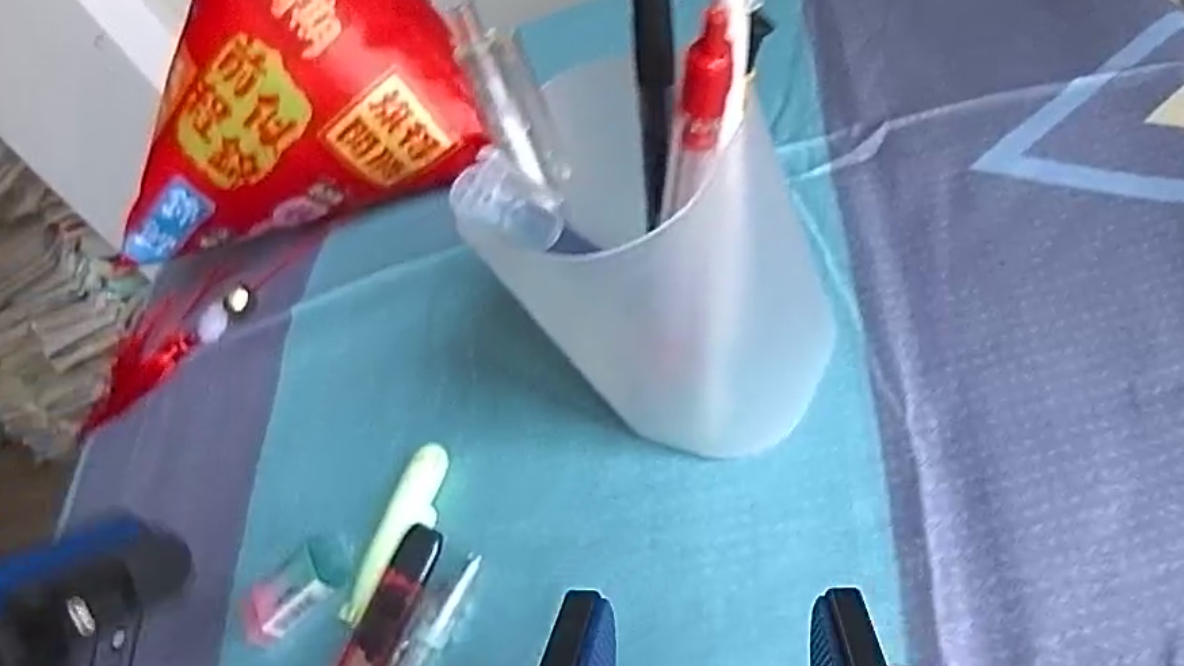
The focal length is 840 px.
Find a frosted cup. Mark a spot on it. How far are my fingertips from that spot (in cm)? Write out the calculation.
Where the fingertips would meet: at (722, 626), depth ~ 12.9 cm
Frosted cup: at (696, 324), depth ~ 19.1 cm
Ahead = object depth - fingertip depth = 19.1 - 12.9 = 6.2 cm
Right of the fingertips ~ -0.5 cm
Down from the fingertips ~ -5.3 cm
Straight-line distance = sqrt(ahead**2 + right**2 + down**2) = sqrt(6.2**2 + (-0.5)**2 + (-5.3)**2) = 8.2 cm
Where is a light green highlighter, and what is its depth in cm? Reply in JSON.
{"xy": [411, 508], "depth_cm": 26.2}
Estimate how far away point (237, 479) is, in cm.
31.5
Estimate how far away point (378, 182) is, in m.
0.34
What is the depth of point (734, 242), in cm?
18.2
